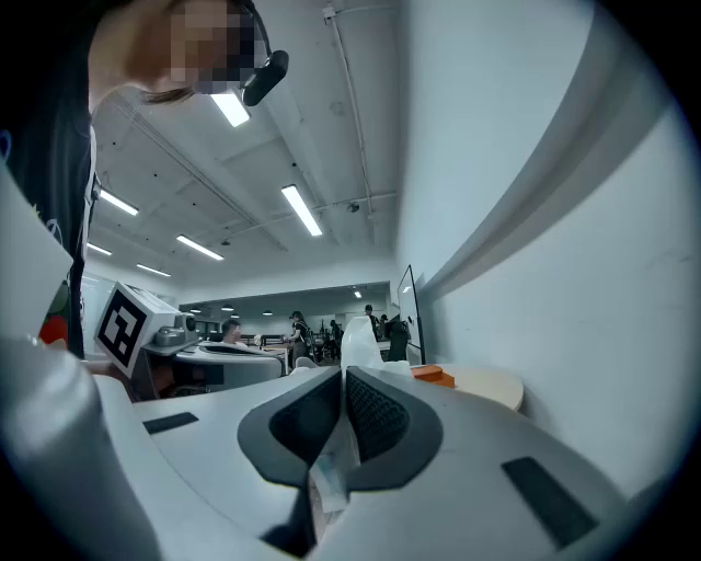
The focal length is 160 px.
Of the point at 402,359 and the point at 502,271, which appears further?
the point at 402,359

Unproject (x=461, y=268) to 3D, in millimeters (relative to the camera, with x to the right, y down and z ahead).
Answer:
(893, -116, 1168)

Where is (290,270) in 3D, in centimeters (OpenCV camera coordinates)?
(-152.5, -35.2, 417.5)

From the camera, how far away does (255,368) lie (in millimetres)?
138

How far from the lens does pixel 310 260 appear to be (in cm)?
417.5

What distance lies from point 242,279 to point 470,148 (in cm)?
522.5

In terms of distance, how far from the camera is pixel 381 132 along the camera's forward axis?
5.046ft

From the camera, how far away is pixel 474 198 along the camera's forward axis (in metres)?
0.648

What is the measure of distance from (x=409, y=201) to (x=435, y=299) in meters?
1.237

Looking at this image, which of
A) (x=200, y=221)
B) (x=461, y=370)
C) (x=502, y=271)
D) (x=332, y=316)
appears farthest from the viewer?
(x=332, y=316)

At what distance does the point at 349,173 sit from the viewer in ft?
7.338

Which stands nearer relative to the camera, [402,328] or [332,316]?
[402,328]

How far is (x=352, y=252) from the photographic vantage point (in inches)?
160.69

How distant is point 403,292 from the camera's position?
230.6 centimetres

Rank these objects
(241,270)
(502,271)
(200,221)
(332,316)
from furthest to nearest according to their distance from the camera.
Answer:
(332,316) > (241,270) > (200,221) > (502,271)

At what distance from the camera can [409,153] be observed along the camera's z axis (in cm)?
144.2

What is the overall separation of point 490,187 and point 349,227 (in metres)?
3.152

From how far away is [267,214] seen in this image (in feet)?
9.940

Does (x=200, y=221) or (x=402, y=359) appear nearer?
(x=402, y=359)

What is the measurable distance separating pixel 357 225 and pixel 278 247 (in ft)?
7.039

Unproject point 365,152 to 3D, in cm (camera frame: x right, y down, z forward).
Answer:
(20.5, -167.6, 179.4)

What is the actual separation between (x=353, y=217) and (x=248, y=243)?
2.925m

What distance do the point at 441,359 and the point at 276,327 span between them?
16.034ft
